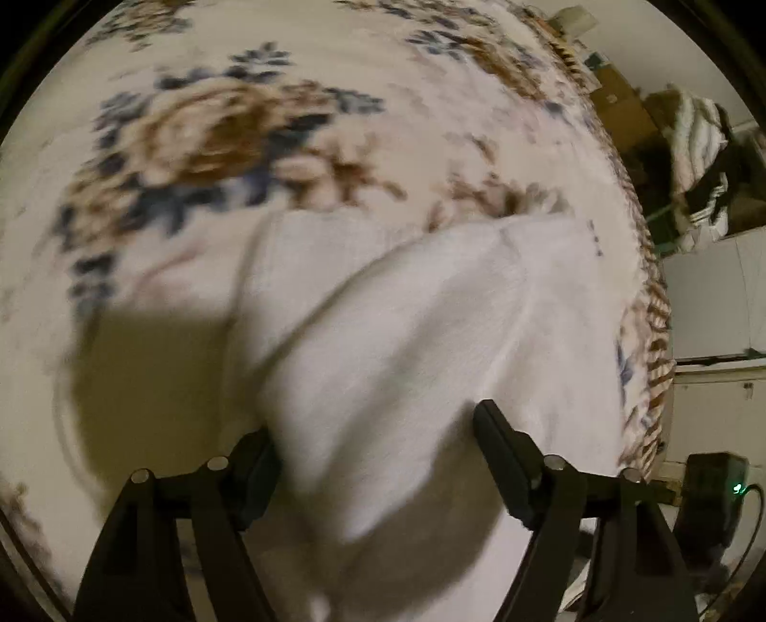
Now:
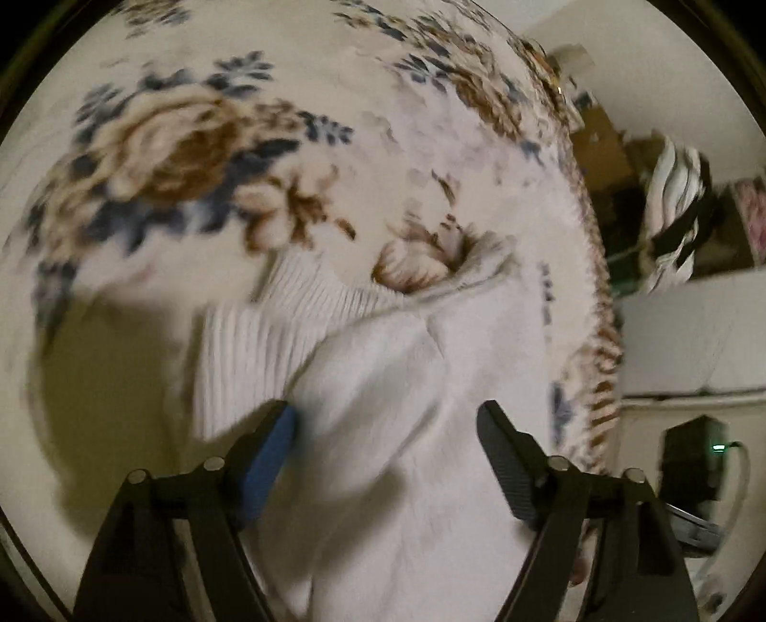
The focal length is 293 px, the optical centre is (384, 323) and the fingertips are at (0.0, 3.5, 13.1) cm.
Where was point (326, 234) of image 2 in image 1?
[376, 197]
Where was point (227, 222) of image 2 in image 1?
[272, 194]
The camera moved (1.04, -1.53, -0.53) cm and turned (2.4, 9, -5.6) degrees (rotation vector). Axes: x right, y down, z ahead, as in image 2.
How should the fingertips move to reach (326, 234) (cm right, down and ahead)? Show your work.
Same point in image 1: (376, 197)
Lens distortion: too large to triangulate
Depth ≈ 16.0 cm
Right of the camera ≈ -3.3 cm
Down from the camera ≈ -5.1 cm
From the fingertips = (right, down, depth) - fingertips = (-3.3, -5.1, 16.0) - (0.0, 3.5, 13.1) = (-3.3, -8.6, 2.9) cm
Would closing now pinch that exact spot? no
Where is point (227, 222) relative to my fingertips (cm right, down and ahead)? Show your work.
Same point in image 1: (272, 194)
Lens distortion: too large to triangulate
Depth ≈ 13.1 cm
Right of the camera ≈ -8.2 cm
Down from the camera ≈ -5.3 cm
From the fingertips = (right, down, depth) - fingertips = (-8.2, -5.3, 13.1) - (0.0, 3.5, 13.1) = (-8.2, -8.8, 0.0) cm
Would closing now pinch that exact spot? no
